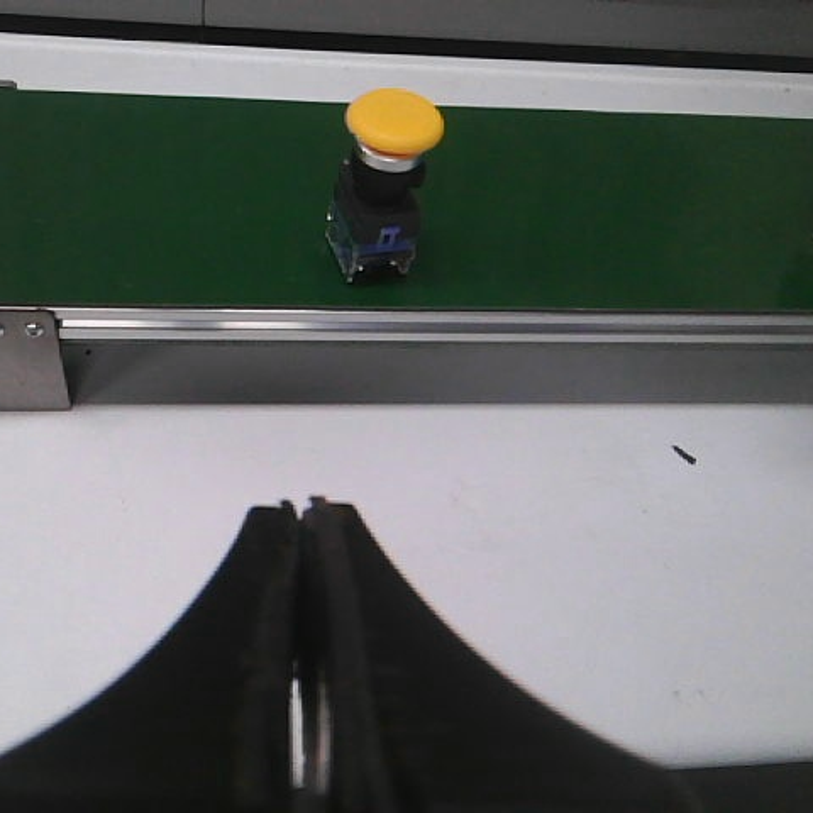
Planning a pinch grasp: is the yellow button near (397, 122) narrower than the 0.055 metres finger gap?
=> yes
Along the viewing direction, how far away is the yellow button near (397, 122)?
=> roughly 32.5 centimetres
